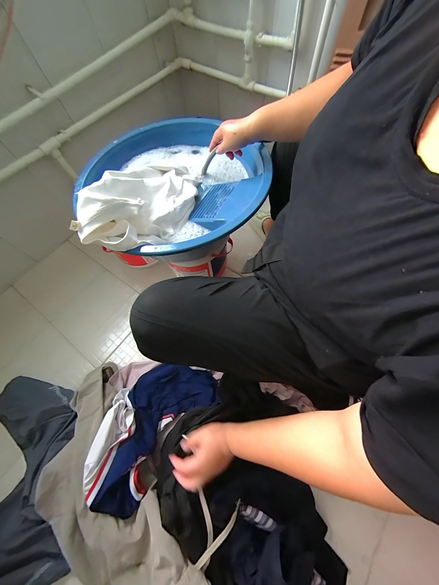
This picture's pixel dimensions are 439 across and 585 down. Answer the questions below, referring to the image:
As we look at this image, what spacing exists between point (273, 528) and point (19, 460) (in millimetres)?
774

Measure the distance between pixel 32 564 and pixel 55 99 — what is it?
134.9 centimetres

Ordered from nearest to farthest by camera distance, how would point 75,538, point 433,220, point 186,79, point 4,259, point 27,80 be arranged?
point 433,220, point 75,538, point 27,80, point 4,259, point 186,79

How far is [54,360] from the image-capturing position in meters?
0.788

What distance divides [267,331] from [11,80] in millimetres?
1065

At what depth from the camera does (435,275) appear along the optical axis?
0.125 meters

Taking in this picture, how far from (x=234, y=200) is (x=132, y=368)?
2.065 feet

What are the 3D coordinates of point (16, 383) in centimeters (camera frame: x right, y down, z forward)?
(-71.5, 32.3, 73.3)

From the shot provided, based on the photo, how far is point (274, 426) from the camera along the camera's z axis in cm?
32.6

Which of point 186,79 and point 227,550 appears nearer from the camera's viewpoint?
point 227,550

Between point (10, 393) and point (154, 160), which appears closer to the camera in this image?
point (154, 160)

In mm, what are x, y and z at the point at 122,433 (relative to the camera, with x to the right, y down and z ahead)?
(-269, 391, 575)

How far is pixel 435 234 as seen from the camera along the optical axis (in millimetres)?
128

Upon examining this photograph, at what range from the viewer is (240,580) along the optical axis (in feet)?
1.364

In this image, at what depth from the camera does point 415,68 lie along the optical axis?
0.502 feet

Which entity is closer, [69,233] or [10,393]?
[10,393]

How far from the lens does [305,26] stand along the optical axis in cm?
66.4

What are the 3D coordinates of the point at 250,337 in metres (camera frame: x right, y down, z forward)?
(0.045, 0.065, 0.300)

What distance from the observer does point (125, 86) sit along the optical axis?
2.776ft

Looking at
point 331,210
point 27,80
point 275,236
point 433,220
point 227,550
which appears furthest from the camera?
point 27,80

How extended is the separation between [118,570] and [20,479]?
0.426 meters

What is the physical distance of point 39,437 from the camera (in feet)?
2.064

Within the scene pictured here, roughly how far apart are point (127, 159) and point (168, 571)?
1012mm
